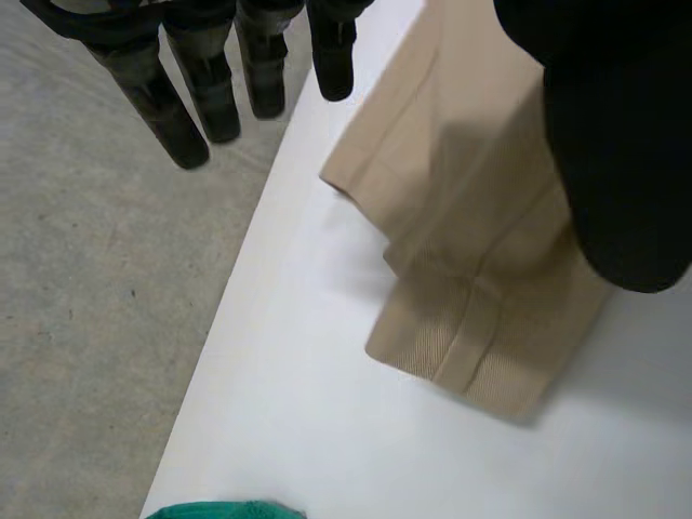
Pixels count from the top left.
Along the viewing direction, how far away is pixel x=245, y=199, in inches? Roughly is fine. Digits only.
22
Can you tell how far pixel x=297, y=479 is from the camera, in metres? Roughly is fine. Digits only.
0.24
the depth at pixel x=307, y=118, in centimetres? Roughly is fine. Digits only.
51
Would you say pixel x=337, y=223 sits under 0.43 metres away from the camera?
Yes.
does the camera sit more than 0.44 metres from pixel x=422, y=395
No.
